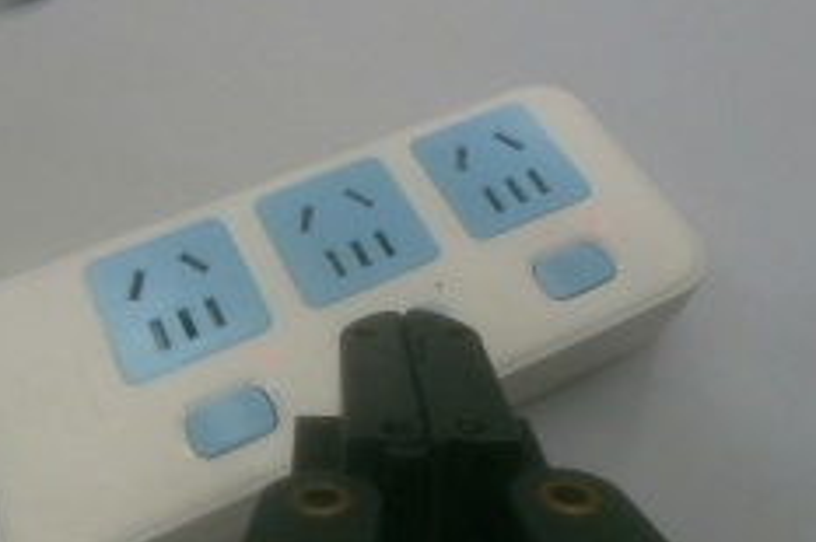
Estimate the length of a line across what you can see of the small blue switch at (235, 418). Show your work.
Real size ≈ 1.8 cm
Opposite edges: (189, 439), (272, 402)
Size in pixels = √((272 - 189)² + (439 - 402)²) = 91 px
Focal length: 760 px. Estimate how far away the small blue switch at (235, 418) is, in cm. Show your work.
Depth = focal length · real size / size in pixels = 760 · 1.8 / 91 = 15.0 cm
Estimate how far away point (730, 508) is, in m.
0.177
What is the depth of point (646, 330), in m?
0.182
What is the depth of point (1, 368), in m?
0.162
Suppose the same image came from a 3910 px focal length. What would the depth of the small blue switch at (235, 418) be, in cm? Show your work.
Depth = focal length · real size / size in pixels = 3910 · 1.8 / 91 = 77.3 cm
